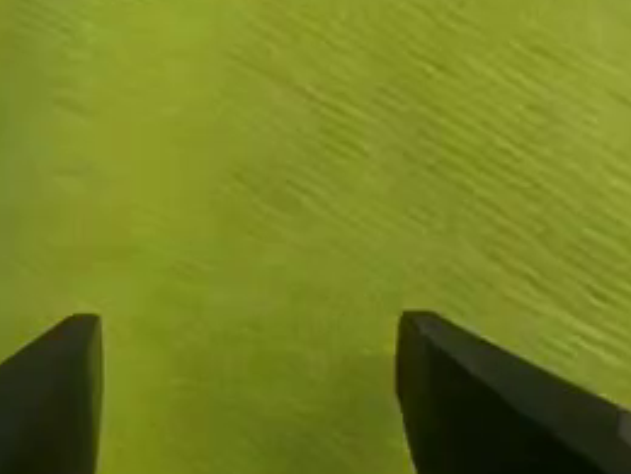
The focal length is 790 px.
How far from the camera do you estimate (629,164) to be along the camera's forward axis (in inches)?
4.89

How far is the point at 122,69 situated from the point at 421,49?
0.049 metres

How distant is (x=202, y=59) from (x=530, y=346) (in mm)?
68

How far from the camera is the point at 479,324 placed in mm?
122

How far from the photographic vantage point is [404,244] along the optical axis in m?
0.124

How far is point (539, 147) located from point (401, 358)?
41 millimetres

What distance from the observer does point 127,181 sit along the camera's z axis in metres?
0.127

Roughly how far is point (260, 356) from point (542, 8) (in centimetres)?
6.9

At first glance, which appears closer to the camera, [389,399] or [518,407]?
[518,407]

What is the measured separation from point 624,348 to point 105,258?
78mm

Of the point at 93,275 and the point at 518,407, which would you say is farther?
the point at 93,275

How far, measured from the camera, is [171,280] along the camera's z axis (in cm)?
12.4

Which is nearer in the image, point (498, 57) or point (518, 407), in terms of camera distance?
point (518, 407)

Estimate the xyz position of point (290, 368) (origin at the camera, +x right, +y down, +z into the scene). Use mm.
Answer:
(-4, 20, 122)

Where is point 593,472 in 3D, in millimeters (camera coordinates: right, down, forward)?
(22, 19, 69)

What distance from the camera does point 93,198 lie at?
0.127m

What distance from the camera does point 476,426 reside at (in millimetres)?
87

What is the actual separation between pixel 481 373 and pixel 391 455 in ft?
0.119

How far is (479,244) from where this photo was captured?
0.123 metres

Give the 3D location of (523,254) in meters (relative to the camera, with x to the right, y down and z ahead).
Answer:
(0.030, 0.002, 0.123)

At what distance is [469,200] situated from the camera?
12.4 cm
